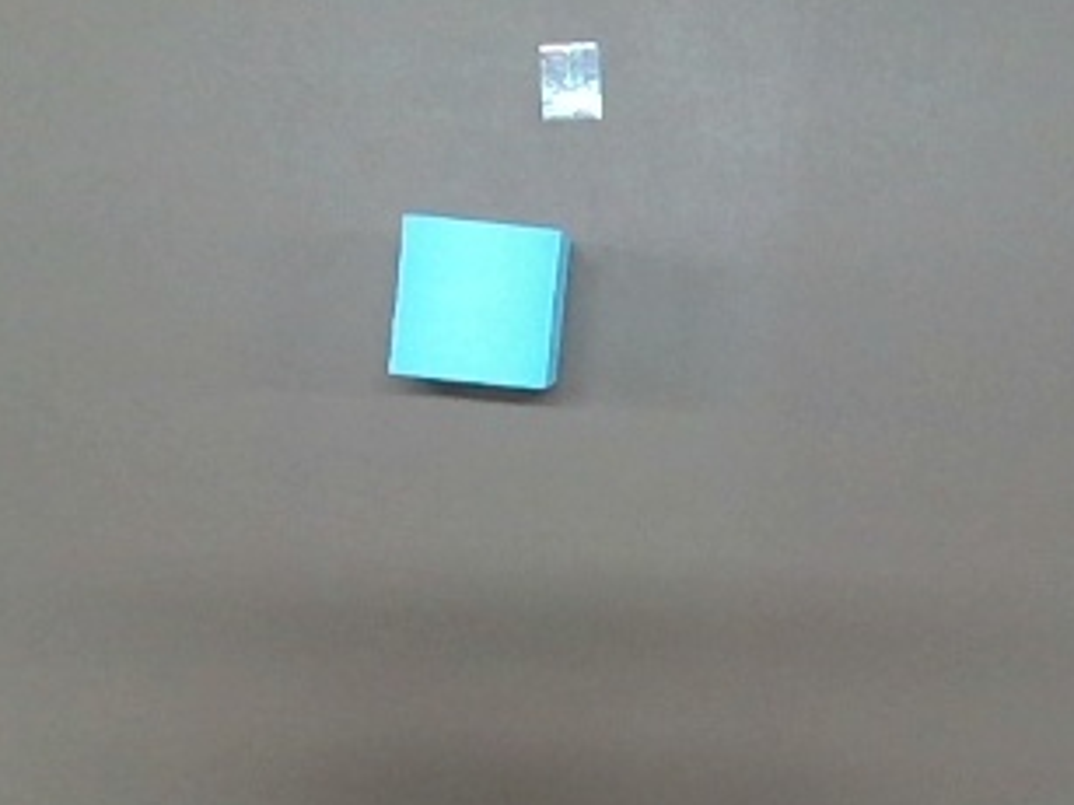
narrower than 20 cm, the light blue block at column 477, row 285? Write 1 for yes and 0 for no.
1
